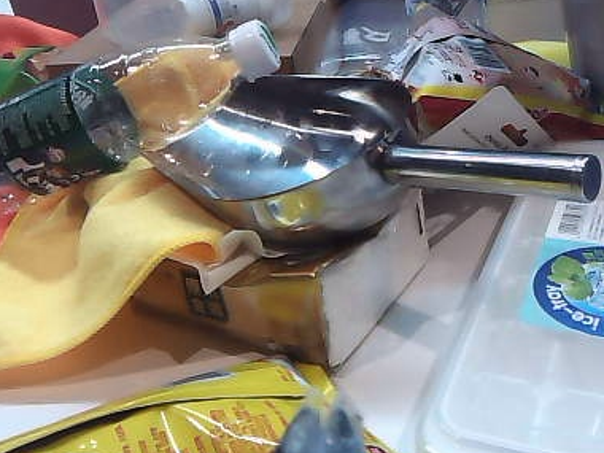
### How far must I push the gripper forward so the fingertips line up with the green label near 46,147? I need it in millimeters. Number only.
282

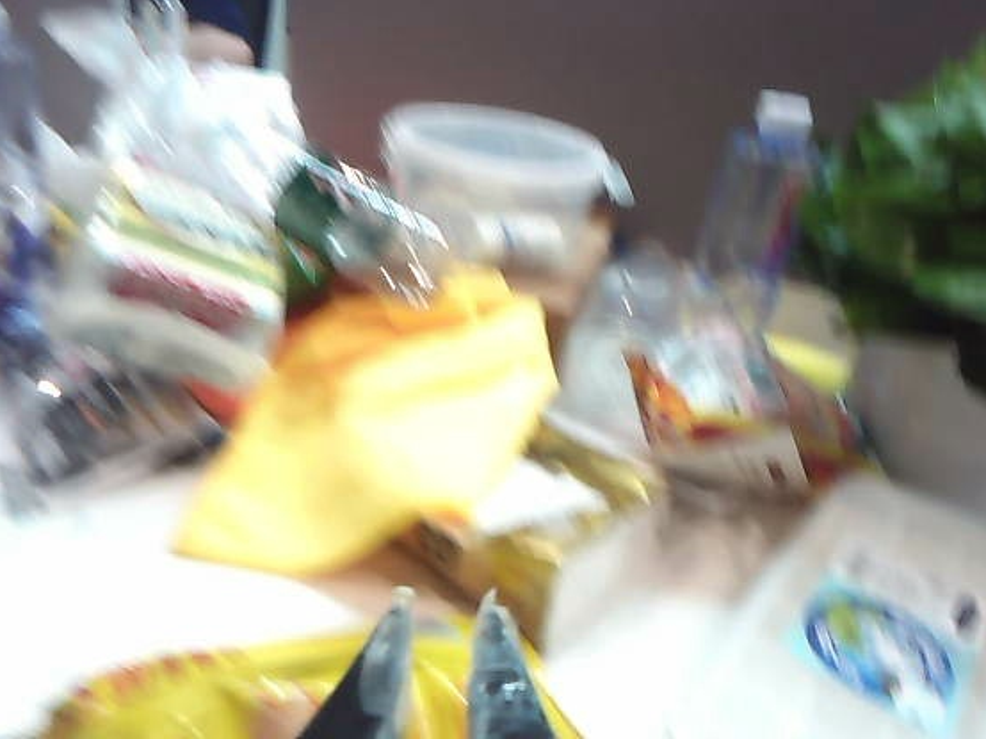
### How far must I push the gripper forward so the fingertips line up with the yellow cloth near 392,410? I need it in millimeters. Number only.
287

